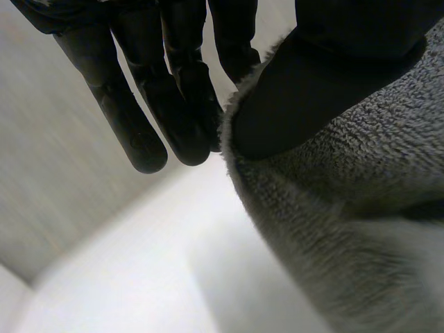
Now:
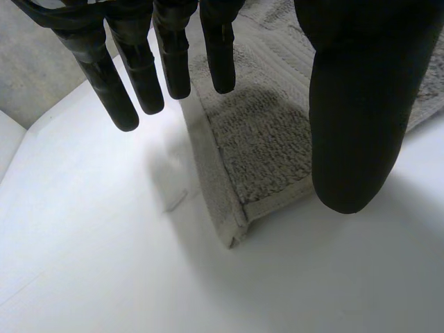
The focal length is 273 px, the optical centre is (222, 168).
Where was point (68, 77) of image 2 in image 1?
[79, 228]
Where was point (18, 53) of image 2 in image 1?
[35, 211]
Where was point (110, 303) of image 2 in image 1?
out of view
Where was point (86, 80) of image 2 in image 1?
[96, 229]
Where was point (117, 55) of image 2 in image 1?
[129, 205]
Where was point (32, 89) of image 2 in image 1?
[42, 242]
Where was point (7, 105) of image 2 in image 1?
[14, 260]
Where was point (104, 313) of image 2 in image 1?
out of view
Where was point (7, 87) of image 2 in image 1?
[19, 242]
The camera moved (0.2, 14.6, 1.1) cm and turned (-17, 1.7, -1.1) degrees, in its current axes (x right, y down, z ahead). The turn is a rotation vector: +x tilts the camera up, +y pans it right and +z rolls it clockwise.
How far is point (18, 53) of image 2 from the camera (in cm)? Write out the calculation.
Same point in image 1: (35, 211)
Lens distortion: small
With the camera's turn undone = (35, 211) rotated by (17, -1.7, 1.1) degrees = (23, 126)
Shift in y = 126 - 53 = 73 px
Pixels from centre = 126 - 168 = -42 px
Depth = (focal length * move down - pixels from centre * move ahead) / shift = (273 * 14.6 - (-42) * 1.1) / 73 = (3985.8 - (-46.2)) / 73 = 4032 / 73 = 55.2 cm
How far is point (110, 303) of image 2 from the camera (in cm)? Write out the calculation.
Same point in image 1: out of view, so can't triangulate
Depth ≈ 13.7 cm
